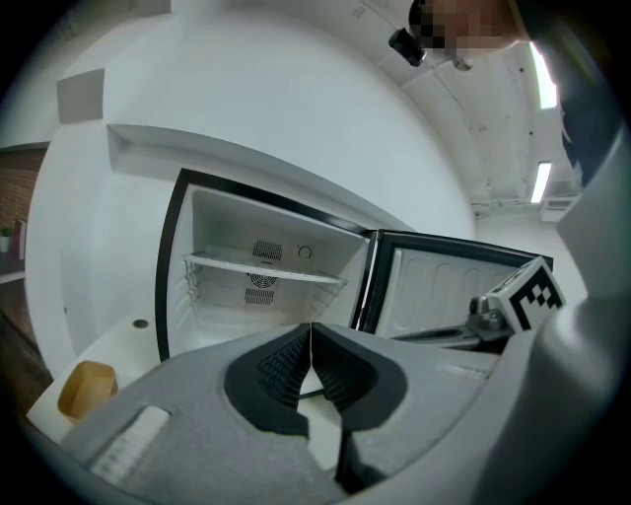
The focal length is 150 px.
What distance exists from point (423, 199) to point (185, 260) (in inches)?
56.20

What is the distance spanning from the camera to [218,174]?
51.7 cm

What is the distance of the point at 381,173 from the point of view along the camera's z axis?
0.740 metres

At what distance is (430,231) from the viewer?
109.5 centimetres

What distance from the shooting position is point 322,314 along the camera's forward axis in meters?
0.433

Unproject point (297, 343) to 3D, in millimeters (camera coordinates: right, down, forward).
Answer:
(-10, 59, 86)

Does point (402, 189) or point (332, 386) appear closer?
point (332, 386)

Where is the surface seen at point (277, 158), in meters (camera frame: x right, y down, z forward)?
(-0.132, -0.339, 0.486)

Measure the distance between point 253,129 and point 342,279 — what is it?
23.46 inches

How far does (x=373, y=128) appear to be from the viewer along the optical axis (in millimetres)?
710

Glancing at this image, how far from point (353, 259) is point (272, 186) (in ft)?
1.612

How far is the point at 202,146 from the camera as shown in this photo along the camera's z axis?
418 millimetres

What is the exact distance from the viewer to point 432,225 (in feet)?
3.658

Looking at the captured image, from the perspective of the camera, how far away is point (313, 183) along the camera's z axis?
2.099 feet

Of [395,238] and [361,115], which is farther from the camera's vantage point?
[361,115]

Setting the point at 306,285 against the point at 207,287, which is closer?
the point at 207,287

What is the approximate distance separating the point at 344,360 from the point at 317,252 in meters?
0.442

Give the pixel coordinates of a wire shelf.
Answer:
(264, 267)
